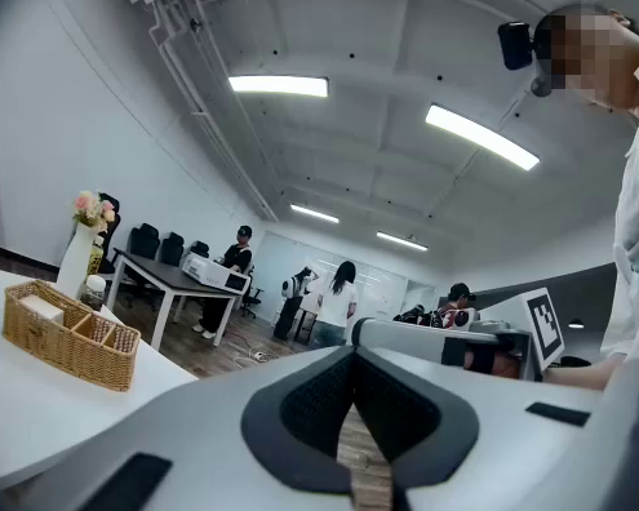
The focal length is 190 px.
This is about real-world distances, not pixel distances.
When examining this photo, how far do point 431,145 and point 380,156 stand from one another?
0.953 m

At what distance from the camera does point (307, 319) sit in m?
4.481

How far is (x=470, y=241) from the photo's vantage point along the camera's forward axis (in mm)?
3907

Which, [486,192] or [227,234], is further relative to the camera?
[227,234]

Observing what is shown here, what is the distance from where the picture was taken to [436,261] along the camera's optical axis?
15.864 ft

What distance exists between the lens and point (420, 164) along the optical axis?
2.909m

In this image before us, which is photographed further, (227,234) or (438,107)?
(227,234)

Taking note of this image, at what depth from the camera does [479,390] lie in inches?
1.88

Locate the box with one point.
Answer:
[70, 336]

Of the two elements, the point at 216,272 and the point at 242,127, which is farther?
the point at 242,127

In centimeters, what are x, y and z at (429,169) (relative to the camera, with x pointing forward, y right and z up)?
(292.2, 188.9, 154.3)

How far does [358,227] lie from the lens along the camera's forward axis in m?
5.352

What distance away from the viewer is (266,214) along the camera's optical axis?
527.8 centimetres

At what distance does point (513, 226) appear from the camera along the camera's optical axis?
8.342 feet

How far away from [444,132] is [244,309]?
5414 mm

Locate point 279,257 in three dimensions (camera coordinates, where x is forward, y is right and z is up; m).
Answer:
(5.277, -1.078, -0.051)

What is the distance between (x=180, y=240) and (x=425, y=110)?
4.217m

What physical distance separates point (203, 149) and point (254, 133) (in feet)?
3.651
